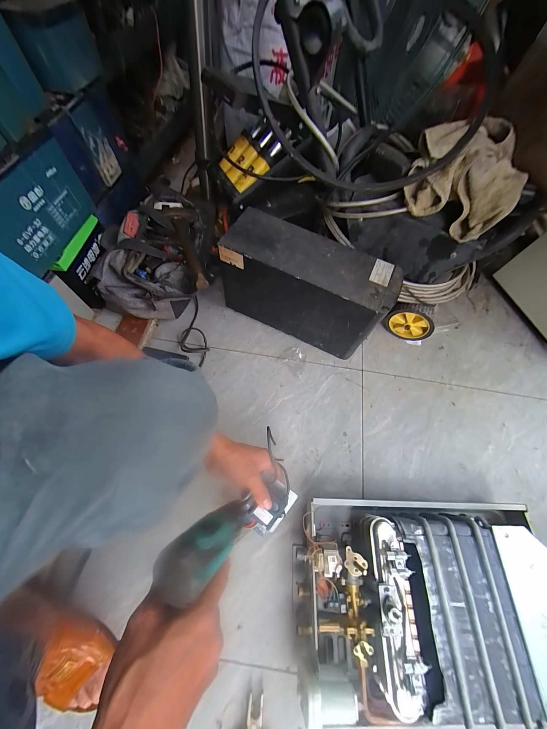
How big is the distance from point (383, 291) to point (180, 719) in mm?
613

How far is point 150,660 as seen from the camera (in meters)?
0.205

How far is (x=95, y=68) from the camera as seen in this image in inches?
22.58

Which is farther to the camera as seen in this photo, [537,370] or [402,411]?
[537,370]

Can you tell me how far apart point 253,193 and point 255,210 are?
74 mm

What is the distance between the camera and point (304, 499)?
1.735 feet

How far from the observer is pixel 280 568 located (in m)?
0.484

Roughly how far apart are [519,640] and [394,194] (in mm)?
779

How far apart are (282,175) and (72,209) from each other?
0.497 metres

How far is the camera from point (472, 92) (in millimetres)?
621

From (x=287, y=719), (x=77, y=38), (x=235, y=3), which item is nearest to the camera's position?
(x=287, y=719)

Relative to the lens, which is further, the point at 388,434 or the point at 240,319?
the point at 240,319

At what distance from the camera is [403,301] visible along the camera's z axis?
2.032ft

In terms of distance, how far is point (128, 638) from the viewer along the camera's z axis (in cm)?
21.9

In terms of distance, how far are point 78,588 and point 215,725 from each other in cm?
32.3

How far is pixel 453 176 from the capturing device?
0.434 metres

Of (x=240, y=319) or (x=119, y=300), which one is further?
(x=240, y=319)

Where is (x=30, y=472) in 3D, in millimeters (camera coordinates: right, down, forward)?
(-179, 80, 180)

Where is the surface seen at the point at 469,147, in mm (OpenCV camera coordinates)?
(348, -385, 433)

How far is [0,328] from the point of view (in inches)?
8.68

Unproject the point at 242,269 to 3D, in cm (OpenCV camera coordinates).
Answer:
(-7.1, -21.8, 56.3)

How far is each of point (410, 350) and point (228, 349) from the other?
0.523 metres

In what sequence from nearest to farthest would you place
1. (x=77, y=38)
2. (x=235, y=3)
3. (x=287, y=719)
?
1. (x=287, y=719)
2. (x=77, y=38)
3. (x=235, y=3)
